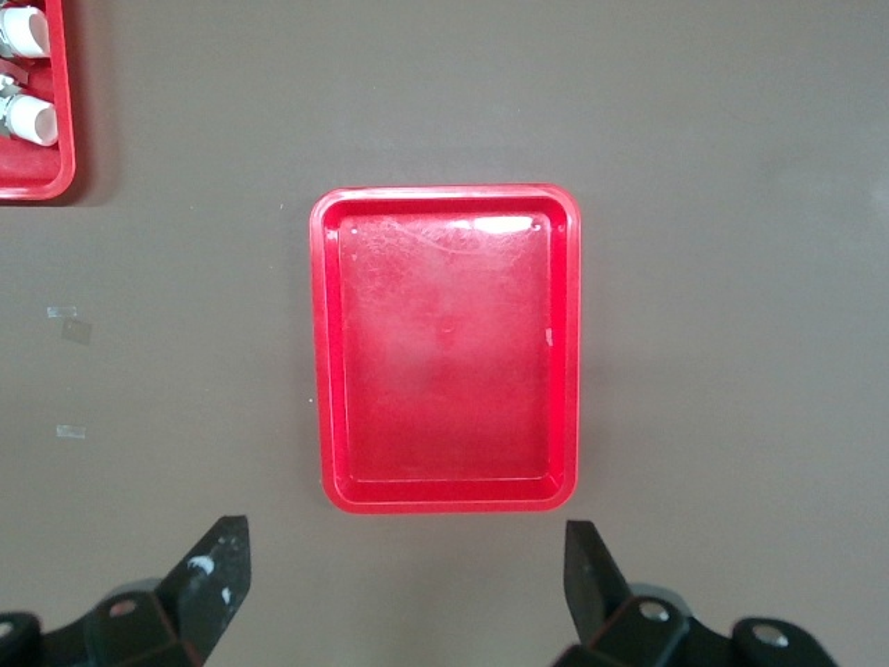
(1) Looking at the picture, what's the actual width of the red tray at (446, 288)? Answer in cm.
Solution: 26.4
